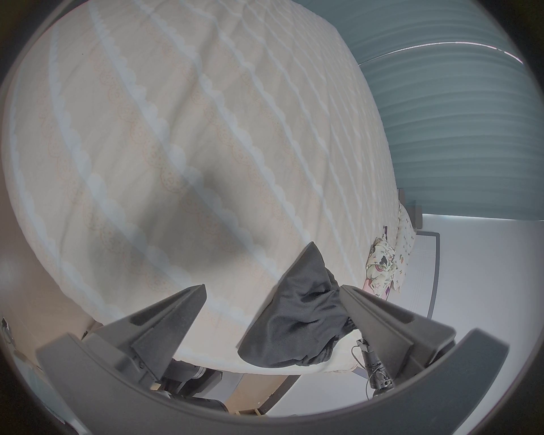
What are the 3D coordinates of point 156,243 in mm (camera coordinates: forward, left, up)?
(110, 102, -23)

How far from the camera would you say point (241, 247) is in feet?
0.541

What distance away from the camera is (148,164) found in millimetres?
102

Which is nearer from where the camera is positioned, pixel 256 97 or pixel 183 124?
pixel 183 124

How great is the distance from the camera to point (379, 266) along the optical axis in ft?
1.474

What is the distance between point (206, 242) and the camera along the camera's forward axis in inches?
5.51

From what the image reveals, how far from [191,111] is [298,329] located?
336 mm

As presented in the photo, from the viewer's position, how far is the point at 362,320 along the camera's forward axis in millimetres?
61

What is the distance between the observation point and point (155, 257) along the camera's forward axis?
4.30 inches

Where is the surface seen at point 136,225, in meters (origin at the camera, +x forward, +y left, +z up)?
(0.099, 0.114, -0.007)

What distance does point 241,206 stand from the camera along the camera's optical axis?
0.536ft

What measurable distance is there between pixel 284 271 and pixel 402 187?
1.876 metres

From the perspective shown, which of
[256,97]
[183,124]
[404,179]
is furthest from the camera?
[404,179]

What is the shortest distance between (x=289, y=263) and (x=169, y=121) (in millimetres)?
231

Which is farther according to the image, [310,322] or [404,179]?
[404,179]

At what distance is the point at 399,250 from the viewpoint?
2.893 ft

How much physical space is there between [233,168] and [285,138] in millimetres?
99

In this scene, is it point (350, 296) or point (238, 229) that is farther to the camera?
point (238, 229)

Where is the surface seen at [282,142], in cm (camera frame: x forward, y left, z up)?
(19.6, -1.6, 10.7)

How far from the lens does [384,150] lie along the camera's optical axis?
0.696 m

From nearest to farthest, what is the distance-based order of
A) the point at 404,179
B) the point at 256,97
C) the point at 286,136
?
the point at 256,97, the point at 286,136, the point at 404,179

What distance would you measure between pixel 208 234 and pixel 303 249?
15.5 centimetres

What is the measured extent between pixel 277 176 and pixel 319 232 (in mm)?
133
